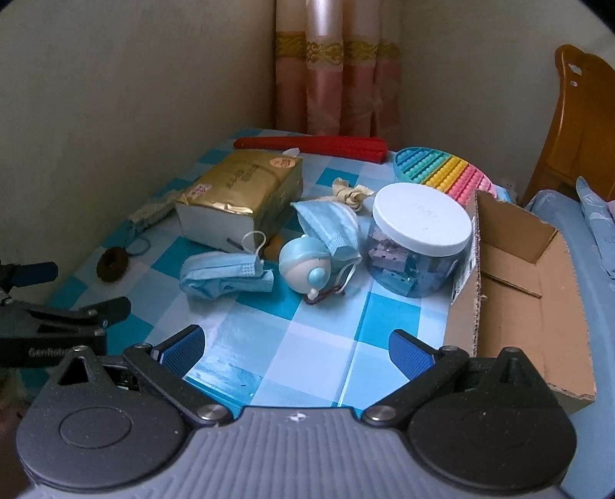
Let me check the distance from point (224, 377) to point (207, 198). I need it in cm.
~16.4 centimeters.
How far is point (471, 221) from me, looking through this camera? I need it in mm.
~246 millimeters.
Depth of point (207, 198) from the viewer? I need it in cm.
~26.0 centimeters.
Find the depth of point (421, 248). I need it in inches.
~8.4 inches.
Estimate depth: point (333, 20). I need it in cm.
~39.1 centimeters.
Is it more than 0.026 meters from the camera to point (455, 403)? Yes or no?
Yes.
